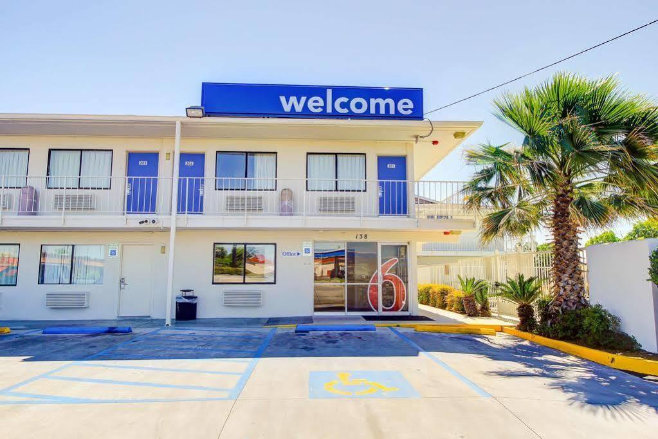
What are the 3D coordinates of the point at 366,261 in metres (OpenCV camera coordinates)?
(1.19, 1.34, 13.67)

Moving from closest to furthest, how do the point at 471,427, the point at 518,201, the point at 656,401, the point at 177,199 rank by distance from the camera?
the point at 471,427, the point at 656,401, the point at 518,201, the point at 177,199

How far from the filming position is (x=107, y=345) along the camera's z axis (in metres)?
8.95

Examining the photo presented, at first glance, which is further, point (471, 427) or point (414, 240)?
point (414, 240)

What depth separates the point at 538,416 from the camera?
16.3ft

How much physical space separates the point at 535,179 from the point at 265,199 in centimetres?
763

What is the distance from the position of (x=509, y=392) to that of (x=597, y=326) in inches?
163

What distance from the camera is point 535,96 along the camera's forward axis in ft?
32.7

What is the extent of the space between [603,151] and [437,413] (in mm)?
6844

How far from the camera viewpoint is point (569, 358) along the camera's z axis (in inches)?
326

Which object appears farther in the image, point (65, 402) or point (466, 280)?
point (466, 280)

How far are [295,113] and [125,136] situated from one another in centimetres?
545

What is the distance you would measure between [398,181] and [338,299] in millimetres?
4138

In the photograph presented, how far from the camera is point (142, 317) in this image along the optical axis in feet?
43.3

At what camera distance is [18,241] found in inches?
527

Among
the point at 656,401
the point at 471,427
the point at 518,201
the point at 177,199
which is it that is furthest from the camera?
the point at 177,199

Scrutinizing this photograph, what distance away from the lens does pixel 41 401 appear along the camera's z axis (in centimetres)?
546

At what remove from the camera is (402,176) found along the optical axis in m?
14.0

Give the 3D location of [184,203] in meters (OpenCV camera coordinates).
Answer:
(-4.59, -0.52, 13.64)

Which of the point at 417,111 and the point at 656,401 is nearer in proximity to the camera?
the point at 656,401

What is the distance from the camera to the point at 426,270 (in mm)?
22562

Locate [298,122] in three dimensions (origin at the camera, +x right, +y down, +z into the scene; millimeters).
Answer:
(-894, -2802, 12438)

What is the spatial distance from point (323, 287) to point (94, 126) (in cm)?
838
